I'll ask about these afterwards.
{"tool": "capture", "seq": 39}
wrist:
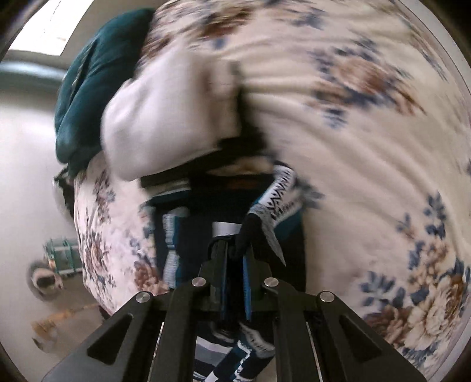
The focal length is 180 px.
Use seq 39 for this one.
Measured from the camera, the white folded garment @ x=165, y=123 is 0.236 m away.
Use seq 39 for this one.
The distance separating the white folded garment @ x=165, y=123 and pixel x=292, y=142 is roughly 0.201 m.
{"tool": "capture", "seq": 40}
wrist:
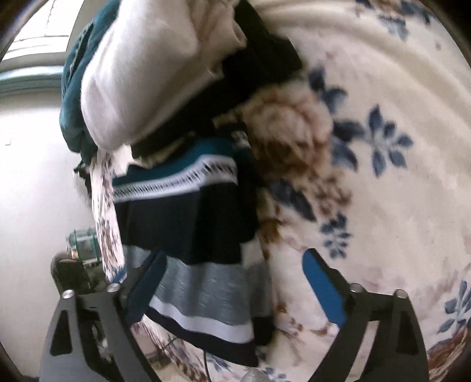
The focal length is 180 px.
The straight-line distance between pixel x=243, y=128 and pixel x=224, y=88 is 0.059 m.
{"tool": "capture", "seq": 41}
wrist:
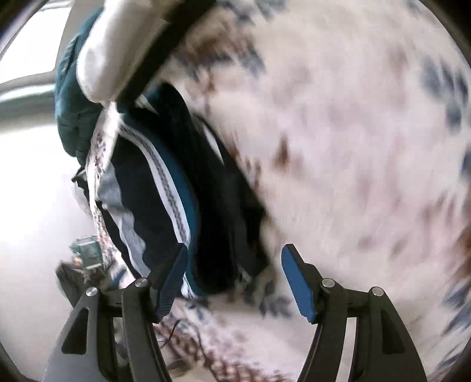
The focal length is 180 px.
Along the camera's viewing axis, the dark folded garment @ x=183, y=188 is 0.151 m out.
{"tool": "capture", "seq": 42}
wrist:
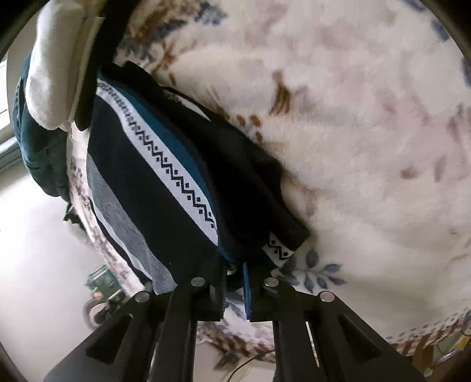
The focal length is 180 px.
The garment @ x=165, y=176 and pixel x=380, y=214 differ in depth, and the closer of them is pixel x=380, y=214.
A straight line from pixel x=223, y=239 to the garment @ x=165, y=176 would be 0.060 m long.
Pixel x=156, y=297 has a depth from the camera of 0.069 m.
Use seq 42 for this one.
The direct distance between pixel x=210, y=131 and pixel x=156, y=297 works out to 0.102 m.
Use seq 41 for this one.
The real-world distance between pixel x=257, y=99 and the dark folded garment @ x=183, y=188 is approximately 0.100 m.
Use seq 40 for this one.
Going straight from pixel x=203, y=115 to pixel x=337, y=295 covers 0.236 m.
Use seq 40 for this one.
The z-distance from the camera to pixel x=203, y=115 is 0.216 m.
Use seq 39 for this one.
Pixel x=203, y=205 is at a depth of 0.327 m.
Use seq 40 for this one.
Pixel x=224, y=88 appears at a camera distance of 0.187 m.
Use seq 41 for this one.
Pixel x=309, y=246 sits 0.123 m from the camera.
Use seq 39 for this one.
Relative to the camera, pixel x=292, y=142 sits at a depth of 0.269 m.
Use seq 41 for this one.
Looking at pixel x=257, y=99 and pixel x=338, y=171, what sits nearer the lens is pixel x=338, y=171.
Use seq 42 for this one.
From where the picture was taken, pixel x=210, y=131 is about 0.111 m away.
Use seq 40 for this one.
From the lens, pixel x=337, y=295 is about 0.064 m away.
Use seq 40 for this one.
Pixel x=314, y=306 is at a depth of 0.152 m.
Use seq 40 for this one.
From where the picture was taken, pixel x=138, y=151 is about 0.287 m away.
